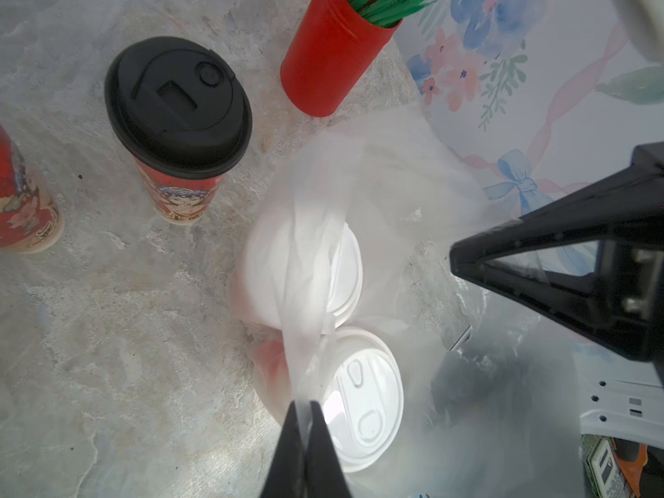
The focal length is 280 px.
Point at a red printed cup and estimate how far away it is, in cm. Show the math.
Location: (175, 96)
Endpoints: (130, 151), (243, 91)
Apparent size = sqrt((243 - 130)^2 + (151 - 91)^2) = 128 px
Real size: about 8.1 cm
Distance from the camera = focal length * real size / apparent size = 280 * 8.1 / 128 = 17.7 cm
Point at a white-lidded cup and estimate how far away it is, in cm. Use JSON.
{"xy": [363, 396], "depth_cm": 18.5}
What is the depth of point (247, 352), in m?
0.333
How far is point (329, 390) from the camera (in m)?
0.177
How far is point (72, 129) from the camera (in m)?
0.296
